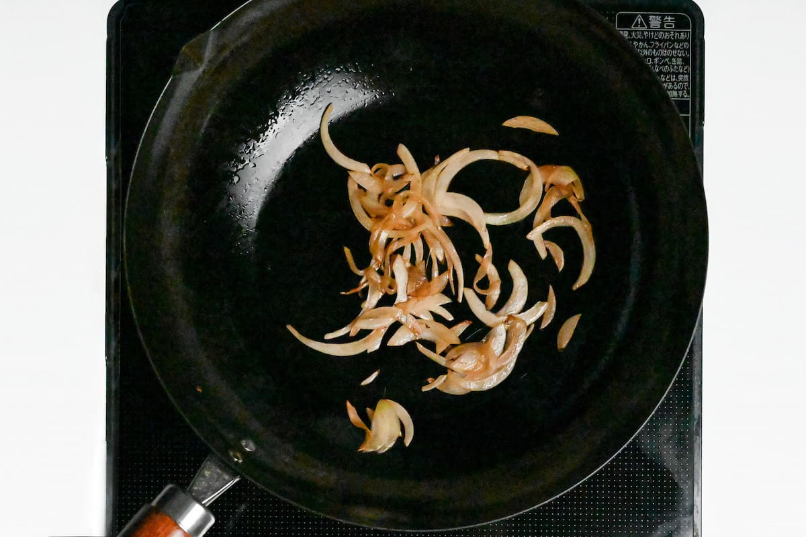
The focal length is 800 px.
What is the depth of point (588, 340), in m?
0.412
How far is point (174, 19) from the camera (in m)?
0.412
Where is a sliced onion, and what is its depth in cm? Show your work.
Location: (341, 347)
Opposite edges: (289, 331), (379, 341)
Size in pixels = √((379 - 289)² + (341 - 331)²) = 91 px
Actual size ≈ 4.6 cm
Depth = focal length × actual size / size in pixels = 800 × 4.6 / 91 = 40.4 cm
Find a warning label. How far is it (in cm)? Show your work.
Location: (663, 50)
Opposite edges: (642, 12), (689, 126)
Size in pixels = √((689 - 642)² + (126 - 12)²) = 123 px
Actual size ≈ 6.4 cm
Depth = focal length × actual size / size in pixels = 800 × 6.4 / 123 = 41.6 cm
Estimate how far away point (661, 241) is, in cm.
39.3
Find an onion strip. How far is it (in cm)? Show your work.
Location: (334, 150)
Opposite edges: (322, 114), (370, 174)
Size in pixels = √((370 - 322)² + (174 - 114)²) = 77 px
Actual size ≈ 3.9 cm
Depth = focal length × actual size / size in pixels = 800 × 3.9 / 77 = 40.5 cm
